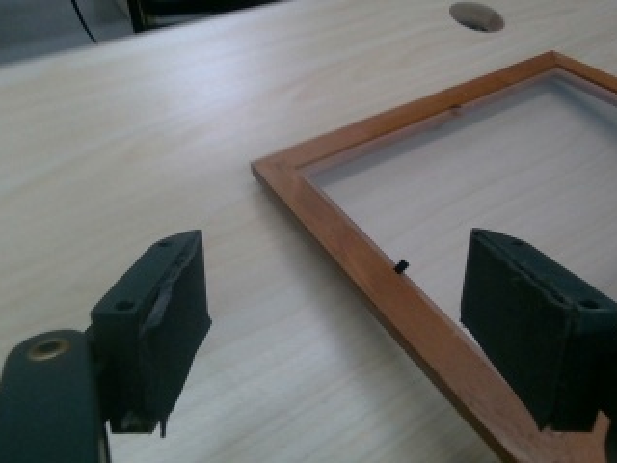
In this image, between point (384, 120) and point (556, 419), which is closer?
point (556, 419)

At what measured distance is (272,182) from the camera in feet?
0.73

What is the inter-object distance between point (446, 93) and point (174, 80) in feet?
0.61

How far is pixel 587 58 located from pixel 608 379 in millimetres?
379

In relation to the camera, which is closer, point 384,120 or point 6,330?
point 6,330

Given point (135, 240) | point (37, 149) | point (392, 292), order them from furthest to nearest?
point (37, 149) > point (135, 240) > point (392, 292)

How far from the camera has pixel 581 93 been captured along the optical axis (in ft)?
1.07

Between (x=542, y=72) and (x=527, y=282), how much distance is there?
0.30 metres

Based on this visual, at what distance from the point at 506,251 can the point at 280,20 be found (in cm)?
30.7

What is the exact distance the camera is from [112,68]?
11.02 inches

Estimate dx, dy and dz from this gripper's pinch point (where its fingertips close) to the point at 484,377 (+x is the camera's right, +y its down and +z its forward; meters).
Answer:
(0.062, 0.049, 0.050)

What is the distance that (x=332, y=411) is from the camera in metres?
0.17

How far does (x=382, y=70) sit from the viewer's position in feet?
1.02

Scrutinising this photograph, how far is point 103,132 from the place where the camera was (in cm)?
24.6

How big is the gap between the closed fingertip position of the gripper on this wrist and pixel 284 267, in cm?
9.8

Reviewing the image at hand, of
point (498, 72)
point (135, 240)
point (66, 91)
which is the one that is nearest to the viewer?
point (135, 240)

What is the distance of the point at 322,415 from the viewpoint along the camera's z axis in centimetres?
17.2

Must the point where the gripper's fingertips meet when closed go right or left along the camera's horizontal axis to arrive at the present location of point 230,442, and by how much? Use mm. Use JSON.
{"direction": "left", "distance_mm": 37}

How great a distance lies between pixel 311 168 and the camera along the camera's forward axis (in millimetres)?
238

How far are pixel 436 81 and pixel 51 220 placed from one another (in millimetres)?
270

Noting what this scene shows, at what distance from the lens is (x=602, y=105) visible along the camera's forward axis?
319 mm

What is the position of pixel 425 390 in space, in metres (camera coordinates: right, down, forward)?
(0.051, 0.069, 0.183)

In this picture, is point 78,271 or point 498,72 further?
point 498,72

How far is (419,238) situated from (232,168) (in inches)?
4.42

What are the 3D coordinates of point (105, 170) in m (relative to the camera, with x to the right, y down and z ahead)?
(-0.114, -0.034, 0.230)

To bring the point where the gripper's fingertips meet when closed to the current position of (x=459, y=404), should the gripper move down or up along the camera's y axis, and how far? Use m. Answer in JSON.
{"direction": "down", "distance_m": 0.057}

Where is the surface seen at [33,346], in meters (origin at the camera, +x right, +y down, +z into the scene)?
(-0.040, 0.017, 0.059)
